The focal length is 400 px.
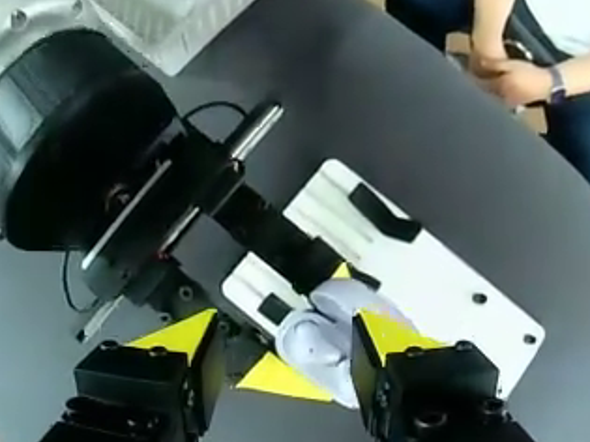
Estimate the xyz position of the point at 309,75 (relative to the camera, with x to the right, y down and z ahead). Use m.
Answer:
(0.015, -0.148, 0.387)

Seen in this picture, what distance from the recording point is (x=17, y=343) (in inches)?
13.04

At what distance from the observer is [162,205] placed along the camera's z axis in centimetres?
14.8

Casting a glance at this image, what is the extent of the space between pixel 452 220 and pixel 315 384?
0.271 metres

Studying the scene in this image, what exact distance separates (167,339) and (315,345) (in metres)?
0.068

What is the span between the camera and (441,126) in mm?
386

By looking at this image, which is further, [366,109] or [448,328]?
[366,109]

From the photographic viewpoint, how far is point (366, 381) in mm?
97

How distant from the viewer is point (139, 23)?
390 millimetres

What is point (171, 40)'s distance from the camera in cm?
31.7

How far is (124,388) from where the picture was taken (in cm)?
7.5

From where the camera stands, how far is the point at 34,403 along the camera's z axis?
323 millimetres

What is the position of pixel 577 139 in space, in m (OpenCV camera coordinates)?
(0.619, -0.160, 0.694)

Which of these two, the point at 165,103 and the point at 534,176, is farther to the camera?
the point at 534,176

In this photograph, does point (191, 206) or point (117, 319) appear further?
point (117, 319)

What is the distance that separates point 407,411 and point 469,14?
0.853 metres

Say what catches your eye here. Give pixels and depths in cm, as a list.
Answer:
- case (317, 341): 14.8 cm

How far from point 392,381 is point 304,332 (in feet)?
0.240
